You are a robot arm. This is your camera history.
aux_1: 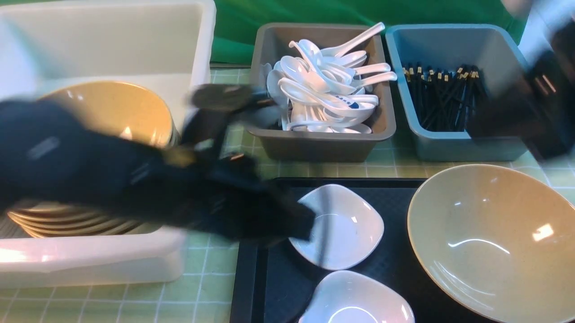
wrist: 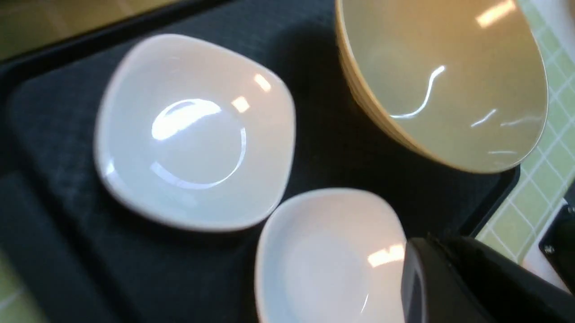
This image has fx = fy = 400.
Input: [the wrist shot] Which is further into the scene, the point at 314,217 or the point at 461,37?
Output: point at 461,37
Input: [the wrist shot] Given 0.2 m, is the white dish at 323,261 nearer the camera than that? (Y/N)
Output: N.
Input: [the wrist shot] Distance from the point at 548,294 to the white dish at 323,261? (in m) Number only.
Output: 0.225
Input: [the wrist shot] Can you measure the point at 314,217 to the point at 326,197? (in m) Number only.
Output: 0.018
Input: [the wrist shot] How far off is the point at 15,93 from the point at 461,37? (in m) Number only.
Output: 0.386
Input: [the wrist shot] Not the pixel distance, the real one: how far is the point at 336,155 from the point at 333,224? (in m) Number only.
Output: 0.062
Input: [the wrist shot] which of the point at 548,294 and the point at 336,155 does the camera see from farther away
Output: point at 336,155
